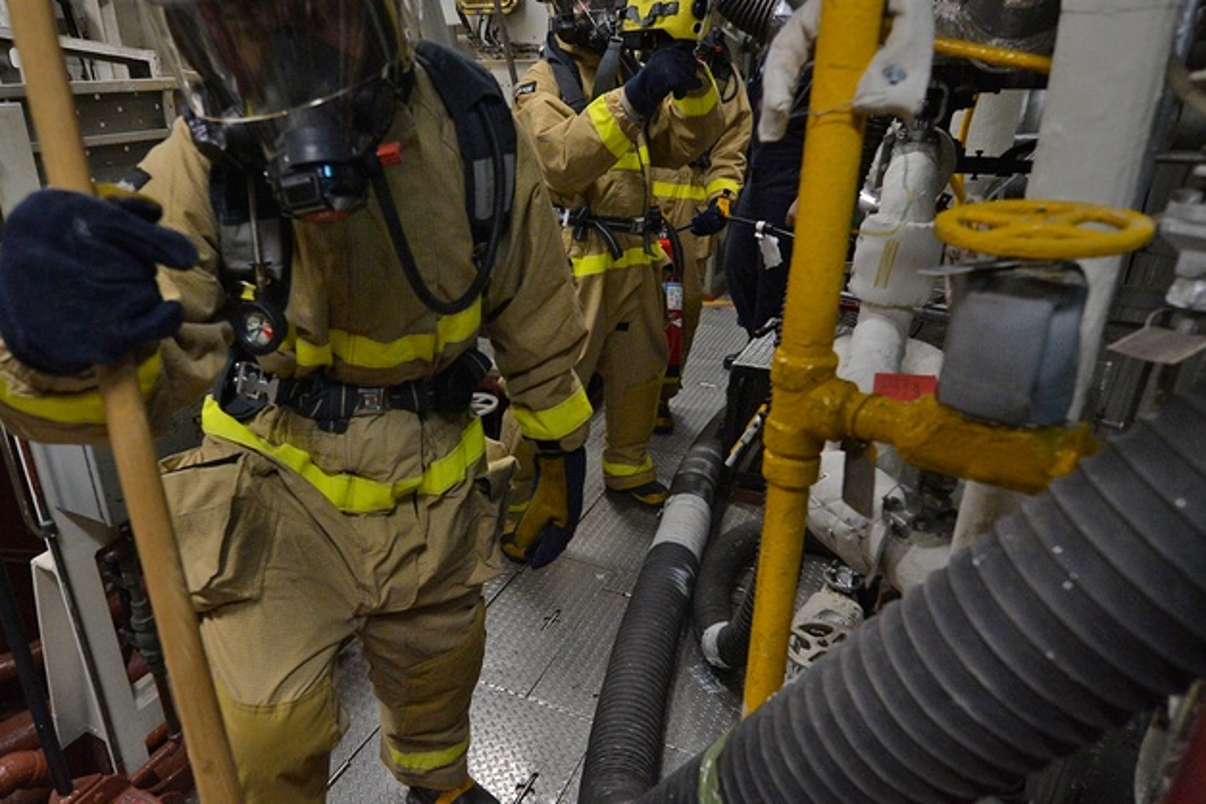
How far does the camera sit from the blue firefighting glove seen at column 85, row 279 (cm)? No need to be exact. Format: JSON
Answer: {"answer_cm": 89}
